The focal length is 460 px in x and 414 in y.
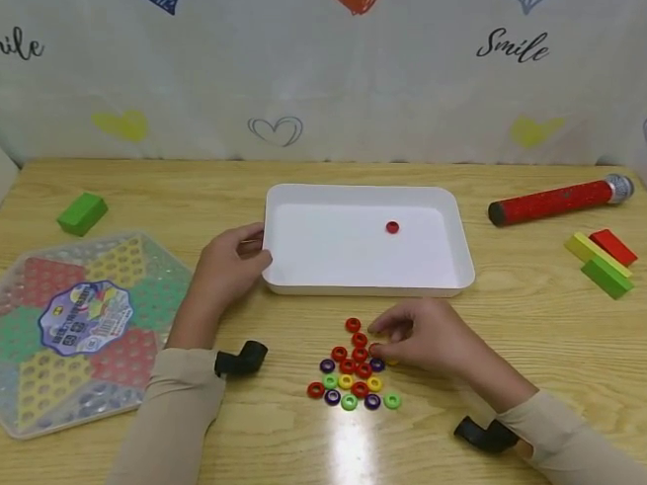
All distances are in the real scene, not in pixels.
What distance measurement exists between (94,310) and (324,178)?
15.06 inches

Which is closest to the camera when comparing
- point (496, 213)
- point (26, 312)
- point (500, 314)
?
point (26, 312)

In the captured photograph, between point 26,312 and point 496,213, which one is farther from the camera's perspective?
point 496,213

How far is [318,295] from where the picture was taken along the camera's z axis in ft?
1.953

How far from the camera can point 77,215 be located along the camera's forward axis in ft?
2.003

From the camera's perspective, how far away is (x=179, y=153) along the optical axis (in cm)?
73.2

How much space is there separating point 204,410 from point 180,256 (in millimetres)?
236

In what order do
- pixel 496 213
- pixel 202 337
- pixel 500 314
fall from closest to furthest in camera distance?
pixel 202 337
pixel 500 314
pixel 496 213

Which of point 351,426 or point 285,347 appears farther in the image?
point 285,347

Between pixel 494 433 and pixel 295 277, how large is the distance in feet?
0.972

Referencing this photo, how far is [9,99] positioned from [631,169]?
95.2 cm

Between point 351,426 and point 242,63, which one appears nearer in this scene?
point 351,426

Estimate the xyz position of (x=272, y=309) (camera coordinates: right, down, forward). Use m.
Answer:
(-0.065, 0.094, 0.583)

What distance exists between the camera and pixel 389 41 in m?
0.555

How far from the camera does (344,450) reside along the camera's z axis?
47.8 cm

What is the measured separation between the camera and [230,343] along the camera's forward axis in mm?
549

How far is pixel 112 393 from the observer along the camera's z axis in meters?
0.492

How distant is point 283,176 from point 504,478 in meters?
0.520

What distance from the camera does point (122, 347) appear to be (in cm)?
51.8

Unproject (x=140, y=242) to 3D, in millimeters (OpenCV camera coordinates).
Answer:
(-245, -1, 612)

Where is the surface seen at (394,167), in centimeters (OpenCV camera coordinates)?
(11.7, -13.8, 75.5)

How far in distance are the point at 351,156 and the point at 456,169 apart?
7.02 inches

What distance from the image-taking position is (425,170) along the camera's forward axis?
757mm
